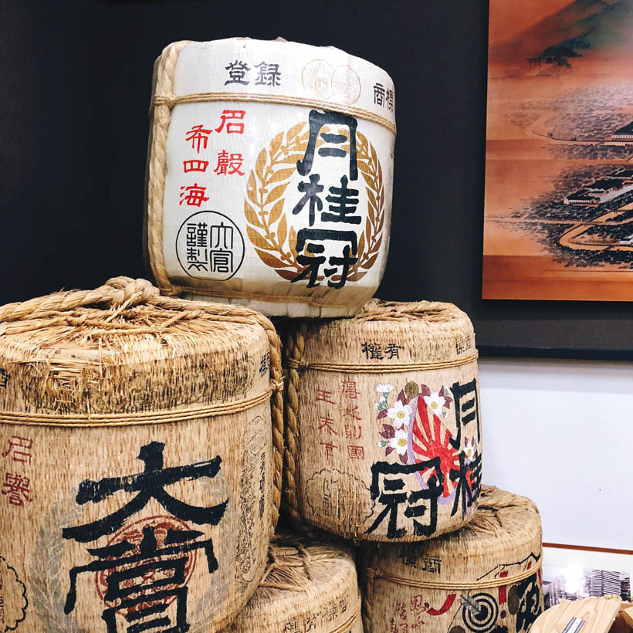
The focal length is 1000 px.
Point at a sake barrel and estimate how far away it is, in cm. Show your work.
Position in the image: (269, 174)
Endpoints: (239, 38), (299, 316)
Size in pixels = √((299 - 239)² + (316 - 38)²) = 284 px
True size ≈ 58.0 cm
Distance from the camera = focal length · true size / size in pixels = 1000 · 58.0 / 284 = 204.2 cm
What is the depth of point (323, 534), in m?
2.247
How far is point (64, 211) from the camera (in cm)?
266.1
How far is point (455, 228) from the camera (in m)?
2.755
